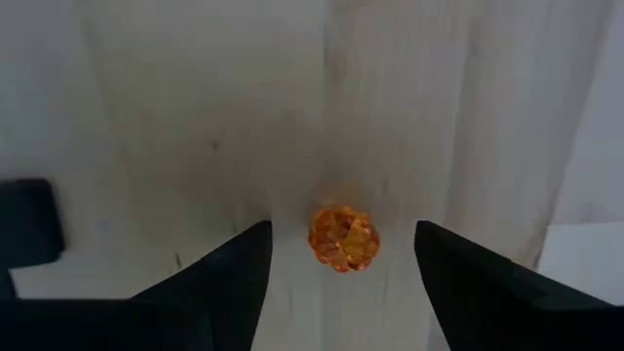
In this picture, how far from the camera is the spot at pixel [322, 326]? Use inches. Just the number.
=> 4.8
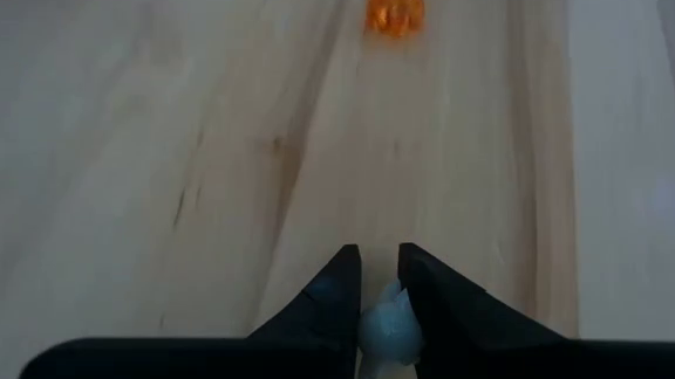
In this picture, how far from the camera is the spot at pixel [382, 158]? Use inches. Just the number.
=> 5.1
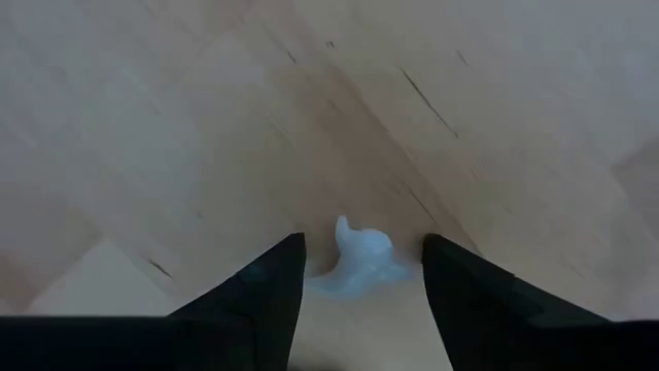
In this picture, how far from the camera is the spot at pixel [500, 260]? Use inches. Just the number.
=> 4.1
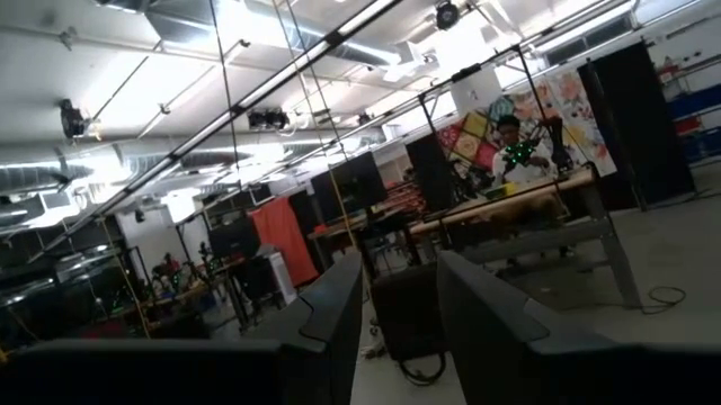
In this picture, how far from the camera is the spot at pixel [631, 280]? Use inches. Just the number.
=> 86.4
